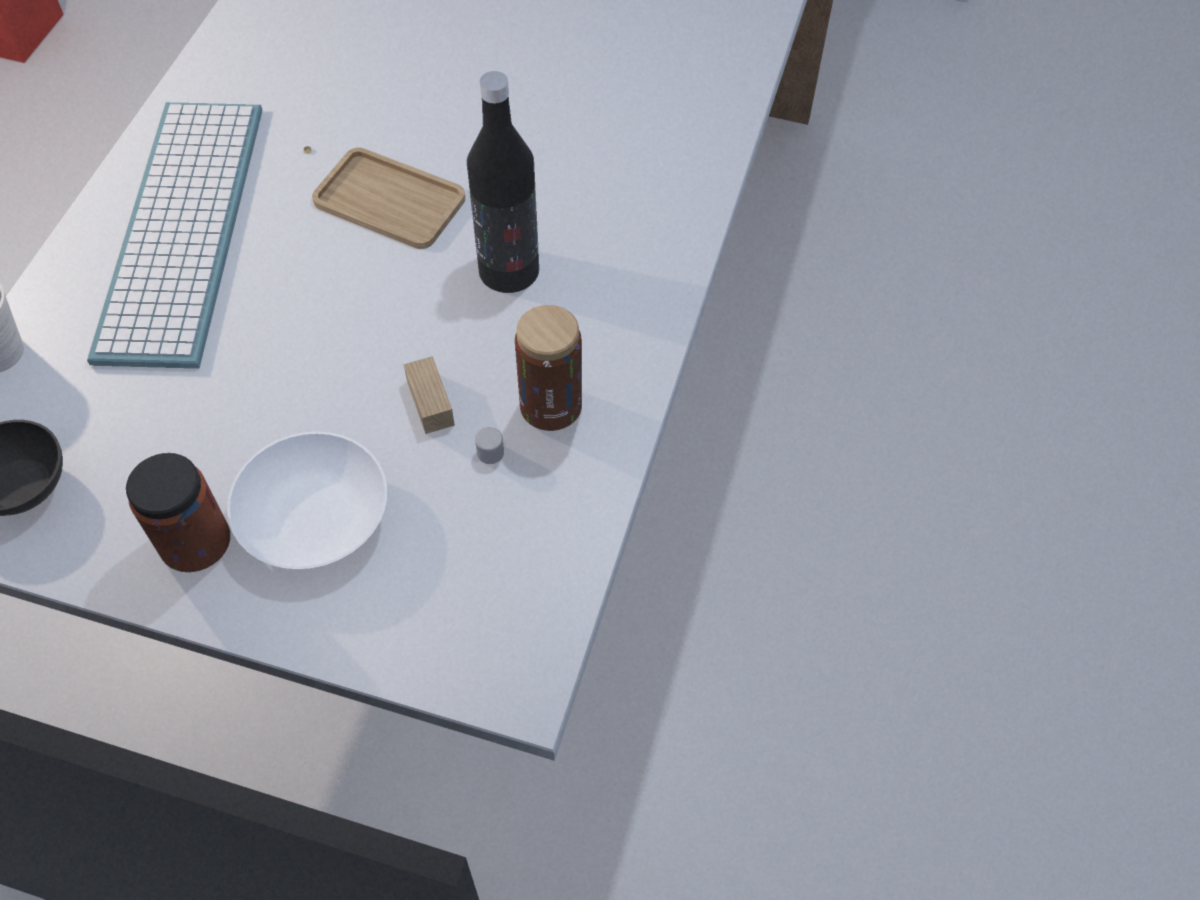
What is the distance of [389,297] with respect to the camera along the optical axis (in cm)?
153.9

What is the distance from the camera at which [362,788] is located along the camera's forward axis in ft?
6.037

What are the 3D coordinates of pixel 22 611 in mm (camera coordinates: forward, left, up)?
(1986, 915, -256)

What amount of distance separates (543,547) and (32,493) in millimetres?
568

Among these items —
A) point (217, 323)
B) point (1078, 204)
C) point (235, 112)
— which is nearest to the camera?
point (217, 323)

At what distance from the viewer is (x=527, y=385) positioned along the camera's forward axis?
1.368m

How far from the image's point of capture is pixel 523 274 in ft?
4.997

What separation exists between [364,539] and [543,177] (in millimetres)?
587

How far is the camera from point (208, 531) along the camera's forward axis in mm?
1292

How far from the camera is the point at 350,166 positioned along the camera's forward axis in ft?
5.419

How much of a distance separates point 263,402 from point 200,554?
0.727 ft

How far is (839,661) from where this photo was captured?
6.408 feet

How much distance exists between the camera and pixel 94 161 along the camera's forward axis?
2.510 meters

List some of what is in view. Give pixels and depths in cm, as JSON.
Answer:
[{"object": "bottle", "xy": [502, 194], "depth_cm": 139.8}, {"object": "keyboard", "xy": [177, 238], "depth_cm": 156.4}]

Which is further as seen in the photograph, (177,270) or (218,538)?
(177,270)

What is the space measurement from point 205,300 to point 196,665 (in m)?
0.683

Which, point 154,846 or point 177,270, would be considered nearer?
point 154,846

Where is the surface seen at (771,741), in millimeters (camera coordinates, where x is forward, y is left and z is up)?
(1884, -258, -438)
